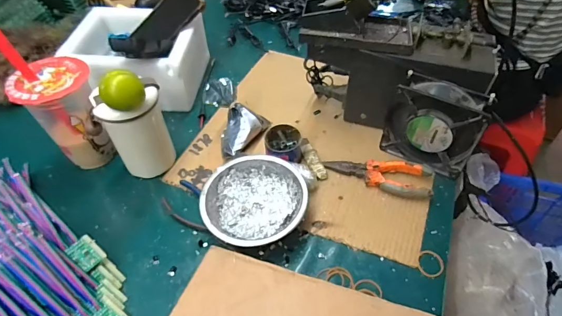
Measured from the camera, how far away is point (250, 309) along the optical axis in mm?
356

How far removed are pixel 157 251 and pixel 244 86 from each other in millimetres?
324

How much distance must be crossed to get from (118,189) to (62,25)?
37.1 centimetres

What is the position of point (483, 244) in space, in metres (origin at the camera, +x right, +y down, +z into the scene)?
(0.335, 0.143, 0.570)

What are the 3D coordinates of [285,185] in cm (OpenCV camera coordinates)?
(0.7, 3.6, 47.3)

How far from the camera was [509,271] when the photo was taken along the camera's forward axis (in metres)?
0.551

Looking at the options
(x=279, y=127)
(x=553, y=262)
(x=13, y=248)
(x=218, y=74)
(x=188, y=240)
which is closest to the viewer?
(x=13, y=248)

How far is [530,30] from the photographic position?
2.536ft

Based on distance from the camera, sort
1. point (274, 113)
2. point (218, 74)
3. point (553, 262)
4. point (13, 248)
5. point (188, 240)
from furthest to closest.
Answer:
point (553, 262) → point (218, 74) → point (274, 113) → point (188, 240) → point (13, 248)

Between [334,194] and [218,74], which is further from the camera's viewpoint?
[218,74]

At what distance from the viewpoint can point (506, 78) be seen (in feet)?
2.880

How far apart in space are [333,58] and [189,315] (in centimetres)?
36.2

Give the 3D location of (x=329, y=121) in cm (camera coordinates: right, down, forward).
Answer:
(7.9, -5.9, 57.8)

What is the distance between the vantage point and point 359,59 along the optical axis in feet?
1.589

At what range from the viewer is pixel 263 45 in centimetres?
74.2

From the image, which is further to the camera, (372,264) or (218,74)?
(218,74)

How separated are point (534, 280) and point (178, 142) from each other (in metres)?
0.614

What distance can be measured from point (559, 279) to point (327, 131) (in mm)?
1078

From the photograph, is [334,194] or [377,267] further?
[334,194]

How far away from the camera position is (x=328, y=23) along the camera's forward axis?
459mm

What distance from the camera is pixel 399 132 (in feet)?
1.676

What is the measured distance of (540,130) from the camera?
0.977 metres

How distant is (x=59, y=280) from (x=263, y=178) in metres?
0.249
